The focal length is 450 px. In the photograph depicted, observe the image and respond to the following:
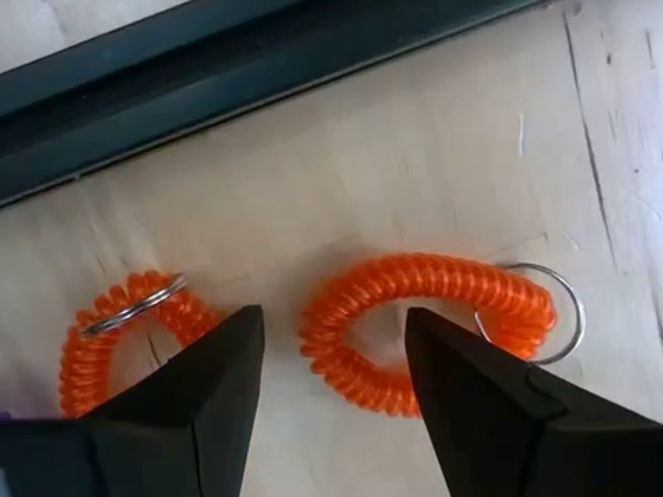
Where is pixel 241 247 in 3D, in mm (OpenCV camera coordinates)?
(-22, 0, 107)

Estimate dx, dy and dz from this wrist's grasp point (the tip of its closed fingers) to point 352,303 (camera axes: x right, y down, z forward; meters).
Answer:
(0.002, -0.007, -0.004)

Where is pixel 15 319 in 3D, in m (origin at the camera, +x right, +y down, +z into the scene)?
(-0.076, 0.017, 0.102)

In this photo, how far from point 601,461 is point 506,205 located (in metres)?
0.073

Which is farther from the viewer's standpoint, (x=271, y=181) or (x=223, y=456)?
(x=271, y=181)

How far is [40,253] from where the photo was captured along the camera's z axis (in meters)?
0.101

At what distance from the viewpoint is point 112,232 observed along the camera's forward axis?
10.2cm

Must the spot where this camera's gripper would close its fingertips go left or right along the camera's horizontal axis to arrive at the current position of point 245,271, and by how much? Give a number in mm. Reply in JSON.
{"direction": "left", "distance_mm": 24}

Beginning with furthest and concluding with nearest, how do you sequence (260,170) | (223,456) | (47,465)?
(260,170) → (223,456) → (47,465)

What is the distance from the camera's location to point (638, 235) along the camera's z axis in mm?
120

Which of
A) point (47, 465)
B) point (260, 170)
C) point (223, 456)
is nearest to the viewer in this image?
point (47, 465)

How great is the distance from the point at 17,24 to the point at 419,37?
8.4 centimetres

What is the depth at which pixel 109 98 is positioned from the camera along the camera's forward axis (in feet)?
0.276

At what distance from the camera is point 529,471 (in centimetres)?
6.2

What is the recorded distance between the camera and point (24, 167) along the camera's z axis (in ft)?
0.273

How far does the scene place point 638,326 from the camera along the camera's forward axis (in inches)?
4.94

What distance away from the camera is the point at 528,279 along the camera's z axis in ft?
0.389

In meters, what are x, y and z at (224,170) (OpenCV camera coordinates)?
(-0.025, -0.018, 0.103)

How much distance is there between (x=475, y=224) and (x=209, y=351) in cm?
7.2

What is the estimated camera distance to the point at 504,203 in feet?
0.374

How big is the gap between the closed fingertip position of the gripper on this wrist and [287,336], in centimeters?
1.4

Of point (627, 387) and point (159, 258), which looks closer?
point (159, 258)

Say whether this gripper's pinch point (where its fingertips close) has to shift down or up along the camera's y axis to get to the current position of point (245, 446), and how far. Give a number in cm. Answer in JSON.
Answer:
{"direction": "down", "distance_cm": 2.0}

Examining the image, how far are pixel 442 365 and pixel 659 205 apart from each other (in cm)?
7.8

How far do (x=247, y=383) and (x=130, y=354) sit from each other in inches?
1.57

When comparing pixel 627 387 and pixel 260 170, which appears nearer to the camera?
pixel 260 170

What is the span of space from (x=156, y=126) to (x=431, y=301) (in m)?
0.076
